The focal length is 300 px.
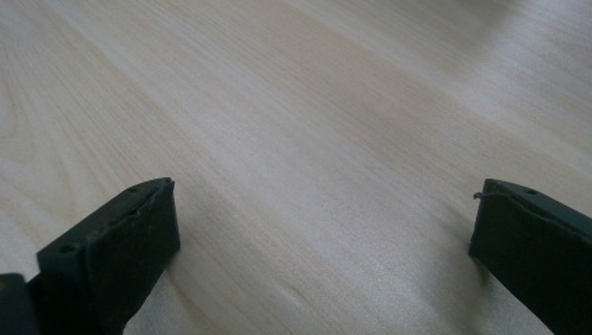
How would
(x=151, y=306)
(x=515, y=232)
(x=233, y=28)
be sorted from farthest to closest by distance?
(x=233, y=28) → (x=151, y=306) → (x=515, y=232)

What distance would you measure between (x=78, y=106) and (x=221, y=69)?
0.193 ft

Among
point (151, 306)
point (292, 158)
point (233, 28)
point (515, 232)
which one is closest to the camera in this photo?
point (515, 232)

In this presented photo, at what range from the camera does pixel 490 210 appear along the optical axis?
0.075m

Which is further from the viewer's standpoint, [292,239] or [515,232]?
[292,239]

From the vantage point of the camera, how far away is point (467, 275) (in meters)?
0.093

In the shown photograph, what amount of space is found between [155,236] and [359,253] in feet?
0.196

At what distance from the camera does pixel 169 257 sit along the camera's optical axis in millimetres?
89

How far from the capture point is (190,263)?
0.095 m

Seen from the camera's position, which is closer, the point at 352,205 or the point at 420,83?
the point at 352,205

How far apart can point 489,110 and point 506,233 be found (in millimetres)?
69

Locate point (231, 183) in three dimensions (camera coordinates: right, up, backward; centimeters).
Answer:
(-2.3, -0.6, -10.7)

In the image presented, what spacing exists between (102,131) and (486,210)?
13.1 centimetres

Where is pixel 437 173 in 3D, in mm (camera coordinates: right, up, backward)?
(51, -2, -108)

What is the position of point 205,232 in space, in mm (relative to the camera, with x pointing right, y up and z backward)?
(-29, -21, -99)

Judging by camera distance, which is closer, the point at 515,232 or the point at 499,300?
the point at 515,232

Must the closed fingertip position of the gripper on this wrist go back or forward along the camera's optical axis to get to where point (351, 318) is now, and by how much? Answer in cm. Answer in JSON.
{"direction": "back", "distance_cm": 2.5}

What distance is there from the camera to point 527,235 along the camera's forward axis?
0.065 metres

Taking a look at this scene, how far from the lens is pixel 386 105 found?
0.122m

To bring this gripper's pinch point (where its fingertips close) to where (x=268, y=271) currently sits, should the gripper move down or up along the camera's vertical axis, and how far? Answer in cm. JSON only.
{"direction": "down", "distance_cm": 2.6}

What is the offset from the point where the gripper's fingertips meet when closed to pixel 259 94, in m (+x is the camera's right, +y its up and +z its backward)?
(-0.024, 0.036, -0.012)

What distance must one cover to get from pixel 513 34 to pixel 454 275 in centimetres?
11.9

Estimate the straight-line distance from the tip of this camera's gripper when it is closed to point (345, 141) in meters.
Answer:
0.019

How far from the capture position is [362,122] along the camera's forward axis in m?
0.118

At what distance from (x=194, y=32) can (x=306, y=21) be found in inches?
2.08

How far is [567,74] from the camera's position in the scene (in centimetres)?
12.9

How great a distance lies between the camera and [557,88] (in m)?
0.126
